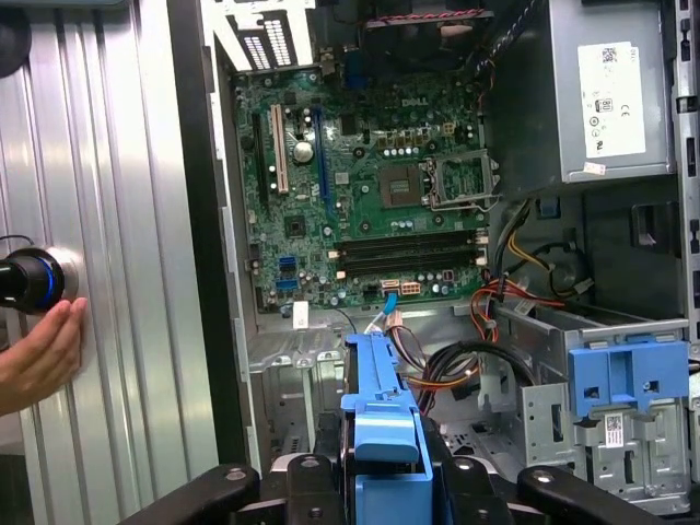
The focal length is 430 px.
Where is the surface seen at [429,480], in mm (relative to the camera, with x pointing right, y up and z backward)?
(20, -55, -111)

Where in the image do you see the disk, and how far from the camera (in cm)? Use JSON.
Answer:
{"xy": [376, 383], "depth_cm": 17.5}

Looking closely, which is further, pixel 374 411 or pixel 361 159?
pixel 361 159

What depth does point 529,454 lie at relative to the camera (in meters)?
0.310

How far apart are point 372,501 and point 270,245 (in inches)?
13.90

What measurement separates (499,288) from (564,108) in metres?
0.171

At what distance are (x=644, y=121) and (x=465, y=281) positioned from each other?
20.8 cm

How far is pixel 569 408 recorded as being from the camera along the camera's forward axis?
12.15 inches

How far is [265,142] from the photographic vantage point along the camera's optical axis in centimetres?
43.6

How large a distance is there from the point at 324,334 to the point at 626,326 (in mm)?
249

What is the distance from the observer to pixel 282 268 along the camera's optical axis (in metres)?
0.438

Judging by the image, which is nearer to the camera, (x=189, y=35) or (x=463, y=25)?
(x=189, y=35)

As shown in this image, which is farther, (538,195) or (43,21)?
(43,21)

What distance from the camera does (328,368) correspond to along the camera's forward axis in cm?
46.3

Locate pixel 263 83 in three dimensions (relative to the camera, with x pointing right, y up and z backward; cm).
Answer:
(-8.8, 18.6, -43.3)

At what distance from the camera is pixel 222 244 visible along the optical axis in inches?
11.37

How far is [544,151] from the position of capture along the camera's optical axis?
1.067 feet

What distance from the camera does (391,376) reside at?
0.179m
